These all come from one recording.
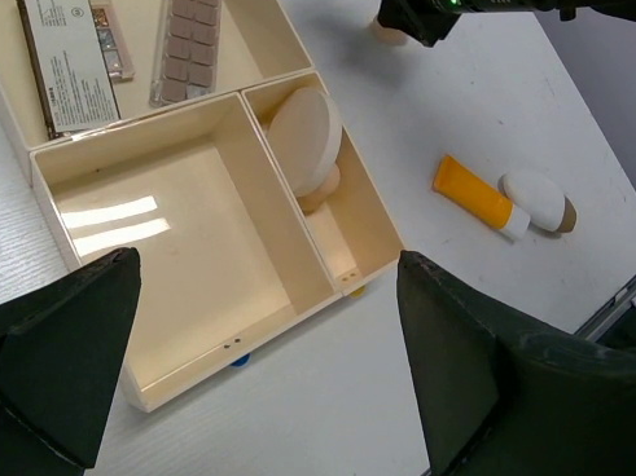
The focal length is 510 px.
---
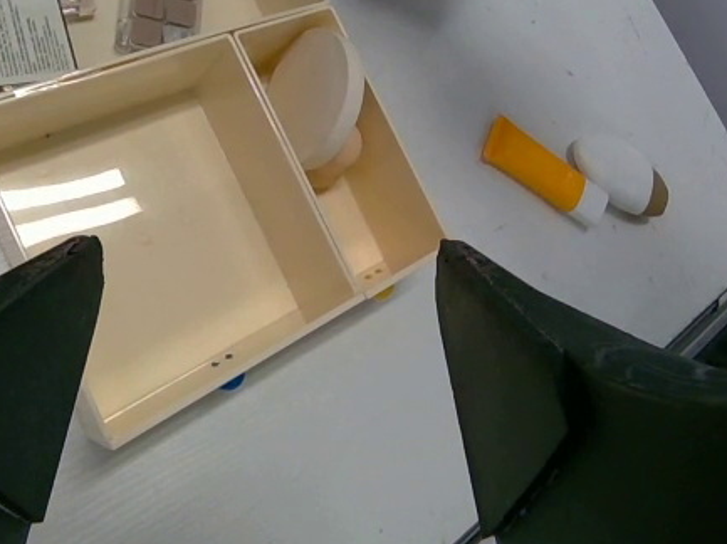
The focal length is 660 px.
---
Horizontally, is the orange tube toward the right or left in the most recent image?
Right

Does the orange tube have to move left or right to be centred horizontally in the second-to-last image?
Left

